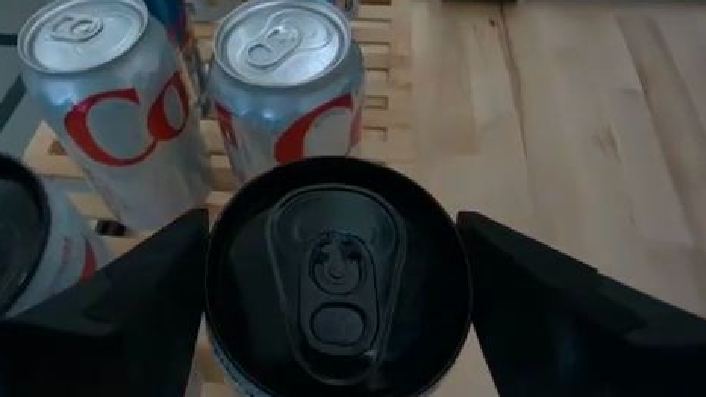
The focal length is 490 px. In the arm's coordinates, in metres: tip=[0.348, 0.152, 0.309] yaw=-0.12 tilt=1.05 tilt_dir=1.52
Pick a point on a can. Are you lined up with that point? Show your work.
Can: at (340, 285)
Spot straight below the gripper: (345, 239)
Error right in the image ~ -0.002 m
Error up in the image ~ -0.013 m
Image right, in the arm's axes = (cos(yaw), sin(yaw)) = (cos(-0.12), sin(-0.12)) = (0.993, -0.120)
Image up, in the arm's axes = (-sin(yaw), cos(yaw)) = (0.120, 0.993)
Move = error right * image right + error up * image up = -0.002 * (0.993, -0.120) + (-0.013) * (0.120, 0.993) = (-0.004, -0.013) m
New position = tip + move = (0.348, 0.152) + (-0.004, -0.013) = (0.344, 0.139) m
Distance to move = sqrt((-0.004)**2 + (-0.013)**2) = 0.014 m
Lined up (within 0.02 m)? 0.014 < 0.02, so yes
